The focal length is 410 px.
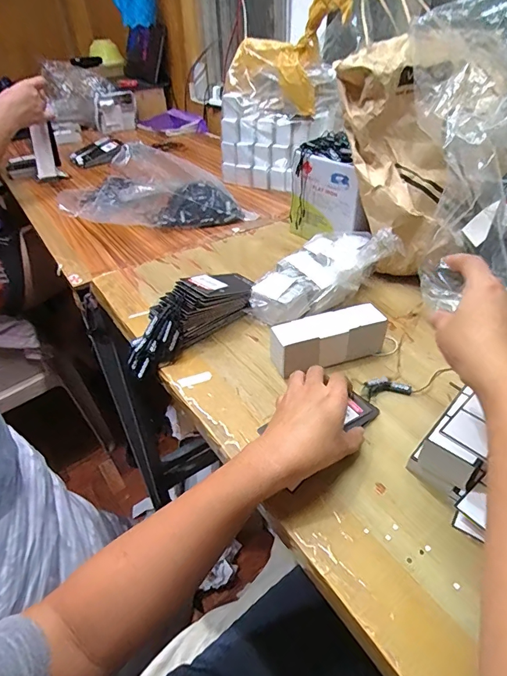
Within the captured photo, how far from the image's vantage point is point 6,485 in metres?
0.531

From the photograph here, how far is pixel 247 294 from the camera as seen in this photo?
51.0 cm

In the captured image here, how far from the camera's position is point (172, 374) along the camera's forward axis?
44.6 cm

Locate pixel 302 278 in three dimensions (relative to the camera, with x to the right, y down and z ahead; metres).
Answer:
(0.060, -0.073, 0.511)

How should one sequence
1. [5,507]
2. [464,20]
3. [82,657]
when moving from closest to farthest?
1. [82,657]
2. [464,20]
3. [5,507]

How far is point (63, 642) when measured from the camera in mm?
276

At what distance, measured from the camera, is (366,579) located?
0.288 m

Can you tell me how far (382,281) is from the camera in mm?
589

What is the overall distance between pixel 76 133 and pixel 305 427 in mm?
1405

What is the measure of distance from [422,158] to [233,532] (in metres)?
0.512

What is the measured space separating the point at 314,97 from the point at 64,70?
111.4 centimetres

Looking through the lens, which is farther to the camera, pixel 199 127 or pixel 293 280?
pixel 199 127

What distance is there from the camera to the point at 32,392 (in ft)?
3.696

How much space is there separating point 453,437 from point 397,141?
0.404 metres

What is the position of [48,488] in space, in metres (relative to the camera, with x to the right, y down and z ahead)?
(-0.344, 0.252, 0.696)

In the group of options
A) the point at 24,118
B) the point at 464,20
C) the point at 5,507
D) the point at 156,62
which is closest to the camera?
the point at 464,20

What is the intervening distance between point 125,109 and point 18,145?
0.360 metres

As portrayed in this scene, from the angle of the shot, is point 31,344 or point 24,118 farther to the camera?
point 31,344

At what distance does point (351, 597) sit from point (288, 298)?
307 mm

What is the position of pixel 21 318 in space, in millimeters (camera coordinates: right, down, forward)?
(-566, -47, 1011)

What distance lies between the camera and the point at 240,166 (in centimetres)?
91.1

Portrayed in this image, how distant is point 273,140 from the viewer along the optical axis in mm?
848

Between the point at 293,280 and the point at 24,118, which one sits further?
the point at 24,118
